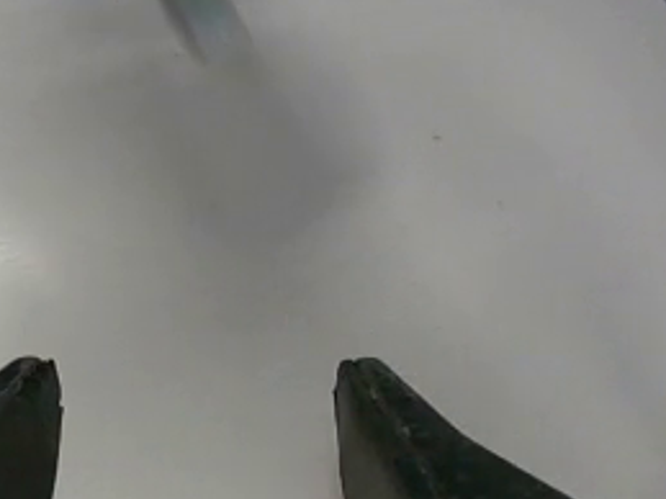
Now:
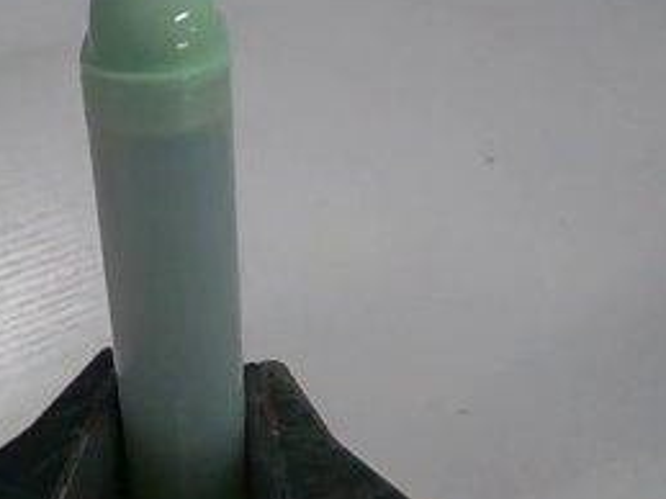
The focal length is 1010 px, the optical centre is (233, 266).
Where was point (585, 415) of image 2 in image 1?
[516, 387]
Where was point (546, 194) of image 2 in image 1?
[489, 174]
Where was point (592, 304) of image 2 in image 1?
[527, 283]
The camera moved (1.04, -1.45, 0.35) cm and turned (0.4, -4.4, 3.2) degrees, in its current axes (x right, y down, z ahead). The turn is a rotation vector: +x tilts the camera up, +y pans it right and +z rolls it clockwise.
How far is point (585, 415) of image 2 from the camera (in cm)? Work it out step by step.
Same point in image 1: (516, 387)
Lens distortion: small
Corrected for the turn = (516, 387) rotated by (-0.4, 4.4, -3.2) degrees = (609, 379)
Parallax in y = 379 - 415 = -36 px
Pixels from centre = 379 - 266 = 113 px
Depth = (focal length * move down - pixels from centre * move ahead) / parallax = (1010 * (-1.45) - 113 * 0.35) / (-36) = (-1464.5 - 39.55) / (-36) = -1504.05 / (-36) = 41.8 cm
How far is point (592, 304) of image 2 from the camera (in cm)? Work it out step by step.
Same point in image 1: (527, 283)
Lens distortion: small
Corrected for the turn = (527, 283) rotated by (-0.4, 4.4, -3.2) degrees = (614, 272)
Parallax in y = 272 - 304 = -32 px
Pixels from centre = 272 - 266 = 6 px
Depth = (focal length * move down - pixels from centre * move ahead) / parallax = (1010 * (-1.45) - 6 * 0.35) / (-32) = (-1464.5 - 2.1) / (-32) = -1466.6 / (-32) = 45.8 cm
